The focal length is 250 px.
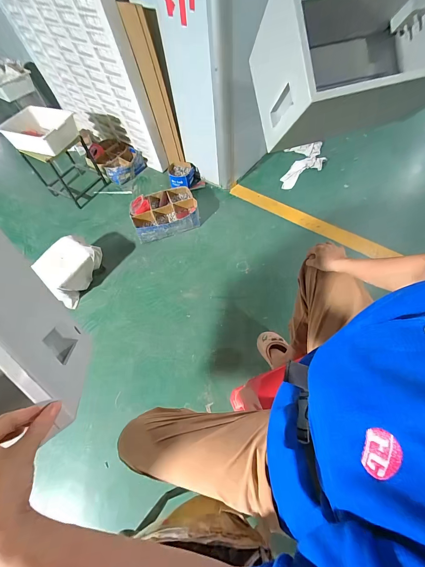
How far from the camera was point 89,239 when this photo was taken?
4.925ft

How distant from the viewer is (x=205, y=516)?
466mm

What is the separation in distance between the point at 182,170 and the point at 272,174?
0.58 metres

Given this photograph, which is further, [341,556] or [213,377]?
[213,377]

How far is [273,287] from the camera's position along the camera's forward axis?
1.20 meters

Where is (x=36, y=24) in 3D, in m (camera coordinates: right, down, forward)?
(-0.928, -1.360, 1.320)

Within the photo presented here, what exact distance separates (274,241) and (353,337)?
112.7cm

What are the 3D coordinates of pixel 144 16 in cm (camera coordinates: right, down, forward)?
(-27.5, -107.8, 101.2)

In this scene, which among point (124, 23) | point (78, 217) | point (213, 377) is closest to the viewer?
point (213, 377)

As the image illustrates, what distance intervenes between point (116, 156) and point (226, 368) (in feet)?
4.76

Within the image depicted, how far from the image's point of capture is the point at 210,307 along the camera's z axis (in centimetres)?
117.9

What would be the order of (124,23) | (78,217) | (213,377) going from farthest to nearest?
(78,217) → (124,23) → (213,377)

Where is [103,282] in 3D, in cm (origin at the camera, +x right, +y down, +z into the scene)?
(-57.3, -0.4, 131.1)

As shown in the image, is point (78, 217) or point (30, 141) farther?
point (78, 217)

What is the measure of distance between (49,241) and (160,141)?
3.030ft

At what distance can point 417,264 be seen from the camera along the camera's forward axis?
412mm

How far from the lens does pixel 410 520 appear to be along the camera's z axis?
135mm

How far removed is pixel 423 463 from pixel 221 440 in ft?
1.28

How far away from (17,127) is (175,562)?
6.344 ft

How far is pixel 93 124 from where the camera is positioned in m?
1.74

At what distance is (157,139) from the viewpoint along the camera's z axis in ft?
5.22

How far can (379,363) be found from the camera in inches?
8.72
